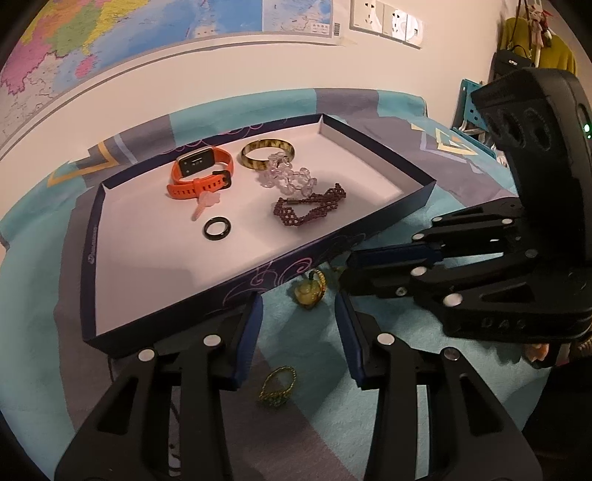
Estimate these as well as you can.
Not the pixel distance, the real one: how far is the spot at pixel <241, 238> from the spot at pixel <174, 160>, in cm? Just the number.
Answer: 13.7
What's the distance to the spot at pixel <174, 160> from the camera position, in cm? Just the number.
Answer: 21.5
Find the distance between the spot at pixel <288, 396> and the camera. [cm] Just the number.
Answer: 9.7
